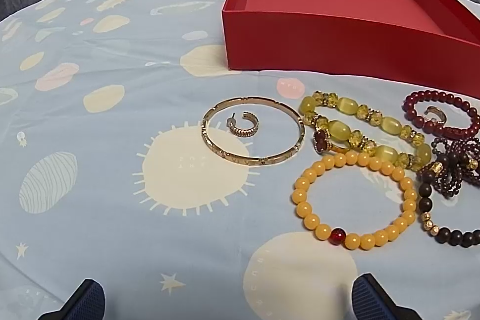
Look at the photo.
### With the gripper camera view in mind, would the gold cuff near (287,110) be wider than 110 mm? Return JSON.
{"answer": false}

### how far and which way, in camera directions (left/right, up/down, forward/back), is the red box near (300,34) from the gold cuff near (287,110)? In millimeters, please. A rough figure will do. Positive means right and up and forward. Return JSON.
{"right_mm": 12, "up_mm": 54, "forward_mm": -3}

